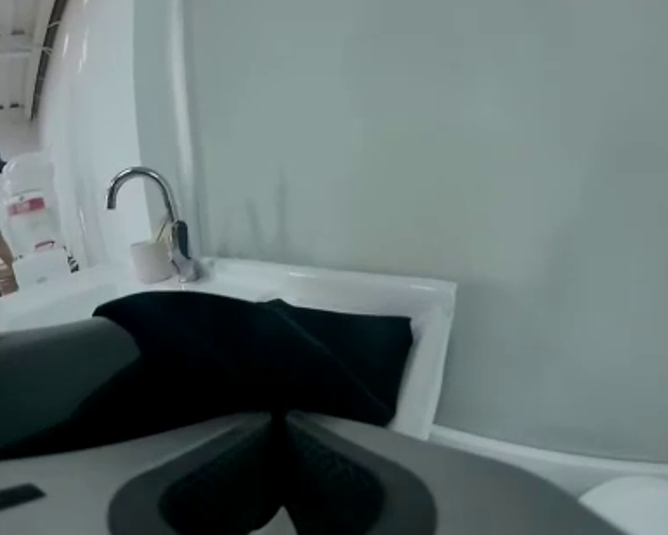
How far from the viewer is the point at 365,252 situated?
54.2cm

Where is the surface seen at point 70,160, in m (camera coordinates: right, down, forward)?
(-1.487, -0.668, 0.993)

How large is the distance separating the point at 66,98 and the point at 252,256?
1.589 metres

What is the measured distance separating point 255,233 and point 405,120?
1.435 feet

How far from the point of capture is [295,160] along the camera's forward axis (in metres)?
0.559

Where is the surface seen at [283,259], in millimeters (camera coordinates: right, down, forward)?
(-123, -20, 641)

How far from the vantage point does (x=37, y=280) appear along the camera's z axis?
0.741 meters

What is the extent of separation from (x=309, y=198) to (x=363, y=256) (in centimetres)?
17.1

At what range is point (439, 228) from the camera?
467 millimetres

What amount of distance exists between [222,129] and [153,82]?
0.297 meters

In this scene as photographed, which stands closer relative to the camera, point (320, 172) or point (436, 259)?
point (436, 259)

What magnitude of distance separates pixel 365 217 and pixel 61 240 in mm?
1469

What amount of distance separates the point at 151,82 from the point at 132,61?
8.7 cm

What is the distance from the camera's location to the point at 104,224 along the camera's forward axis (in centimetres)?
85.8

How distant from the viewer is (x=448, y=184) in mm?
442

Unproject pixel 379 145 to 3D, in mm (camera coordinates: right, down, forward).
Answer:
(89, -226, 475)

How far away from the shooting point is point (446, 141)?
1.392 ft

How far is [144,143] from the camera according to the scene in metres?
0.595

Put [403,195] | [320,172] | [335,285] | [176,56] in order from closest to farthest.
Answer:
1. [335,285]
2. [403,195]
3. [320,172]
4. [176,56]

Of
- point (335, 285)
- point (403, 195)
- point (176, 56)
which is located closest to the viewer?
point (335, 285)

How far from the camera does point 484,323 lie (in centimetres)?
46.6

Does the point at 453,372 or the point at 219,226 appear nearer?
the point at 453,372

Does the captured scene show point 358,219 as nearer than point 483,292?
No
